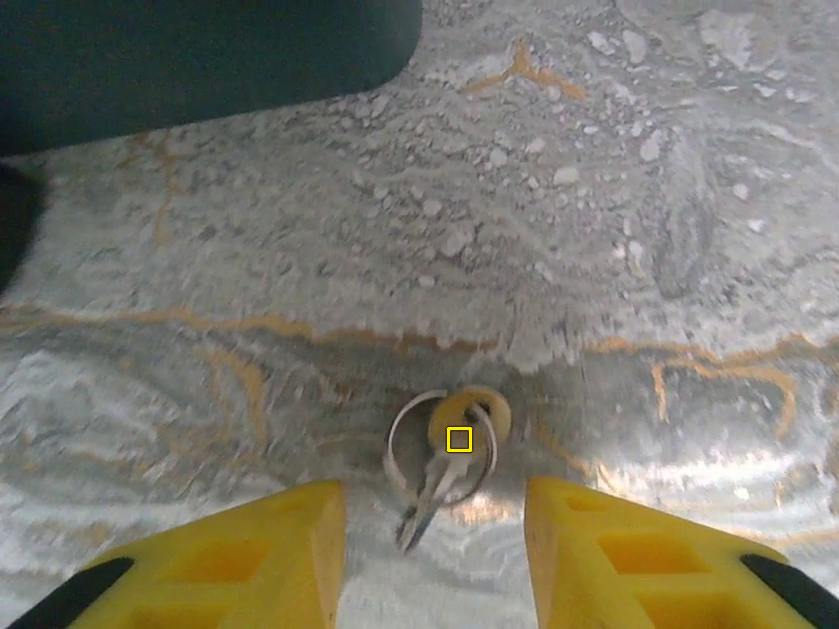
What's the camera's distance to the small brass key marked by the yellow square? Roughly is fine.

about 10 cm

